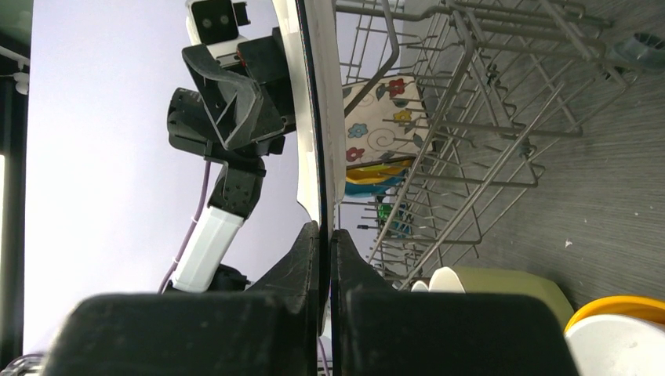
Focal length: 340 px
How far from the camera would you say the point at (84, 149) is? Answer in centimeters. 85.5 cm from the camera.
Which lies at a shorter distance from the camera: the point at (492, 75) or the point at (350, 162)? Pretty sure it's the point at (492, 75).
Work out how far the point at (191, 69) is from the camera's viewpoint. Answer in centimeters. 30.7 cm from the camera.
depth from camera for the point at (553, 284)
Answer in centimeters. 31.8 cm, roughly.
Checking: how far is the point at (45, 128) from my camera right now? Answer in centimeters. That's 84.0 cm.
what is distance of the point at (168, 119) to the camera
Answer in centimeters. It's about 38.4 cm away.
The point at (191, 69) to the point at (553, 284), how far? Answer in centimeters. Roughly 39.2 cm.
